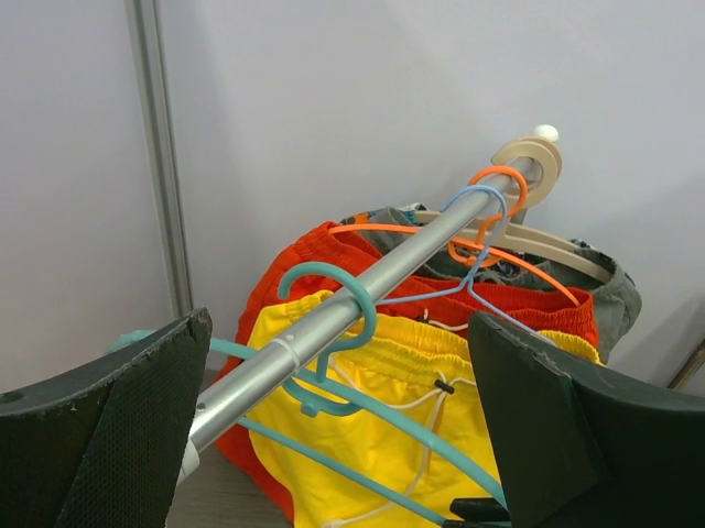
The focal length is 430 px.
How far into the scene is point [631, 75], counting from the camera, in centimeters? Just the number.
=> 55.5
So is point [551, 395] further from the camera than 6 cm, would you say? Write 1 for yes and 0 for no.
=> 1
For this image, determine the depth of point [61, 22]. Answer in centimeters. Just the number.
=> 42.2
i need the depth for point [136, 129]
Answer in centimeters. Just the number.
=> 57.8
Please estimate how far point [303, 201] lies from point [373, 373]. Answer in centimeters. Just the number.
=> 31.3
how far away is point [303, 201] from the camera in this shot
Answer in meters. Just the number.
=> 0.679
